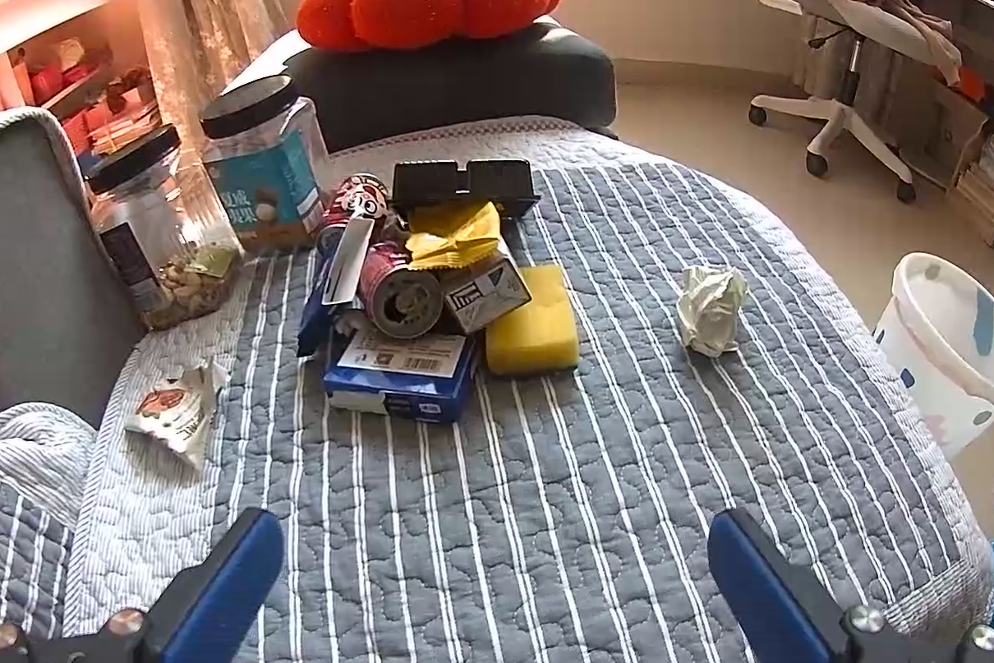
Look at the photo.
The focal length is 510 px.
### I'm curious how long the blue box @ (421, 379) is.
roughly 0.097 m

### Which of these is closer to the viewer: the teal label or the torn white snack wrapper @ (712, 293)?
the torn white snack wrapper

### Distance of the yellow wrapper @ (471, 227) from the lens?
roughly 0.315 m

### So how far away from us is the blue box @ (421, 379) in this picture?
roughly 0.311 m

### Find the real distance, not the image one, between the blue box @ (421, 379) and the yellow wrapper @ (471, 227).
roughly 0.102 m

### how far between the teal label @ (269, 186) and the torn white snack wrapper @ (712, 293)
roughly 0.361 m

